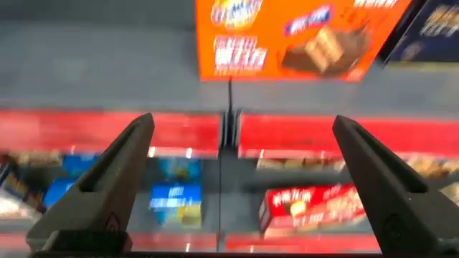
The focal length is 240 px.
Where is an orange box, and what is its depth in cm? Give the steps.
Location: (270, 39)
Edges: (197, 40), (385, 40)
Span in the image = 385 − 197 = 188 px
Physical span ≈ 17.4 cm
Depth = focal length × physical span / span in the image = 240 × 17.4 / 188 = 22.2 cm
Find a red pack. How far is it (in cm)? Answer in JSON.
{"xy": [298, 208], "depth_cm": 47.2}
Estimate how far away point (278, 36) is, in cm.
21.0
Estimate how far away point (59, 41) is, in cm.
27.3
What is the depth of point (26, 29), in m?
0.286
